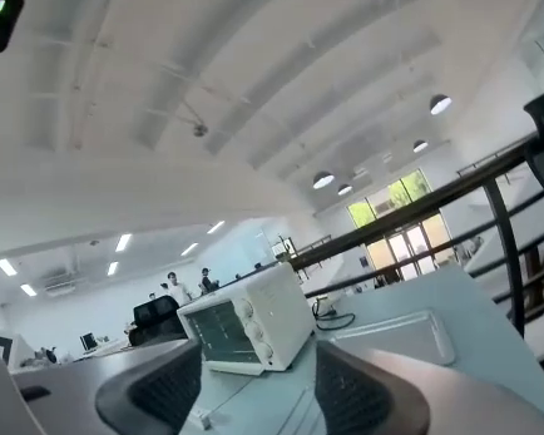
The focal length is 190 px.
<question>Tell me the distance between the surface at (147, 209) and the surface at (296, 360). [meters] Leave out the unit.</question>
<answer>2.72</answer>
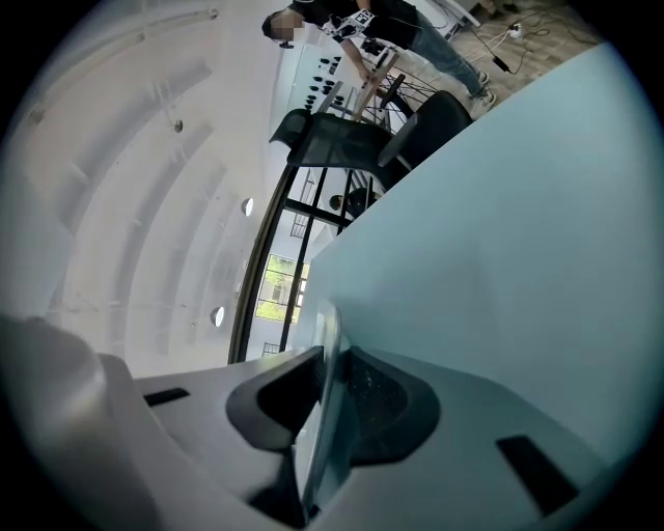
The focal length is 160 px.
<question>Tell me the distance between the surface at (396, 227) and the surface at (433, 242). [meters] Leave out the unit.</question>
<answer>0.06</answer>
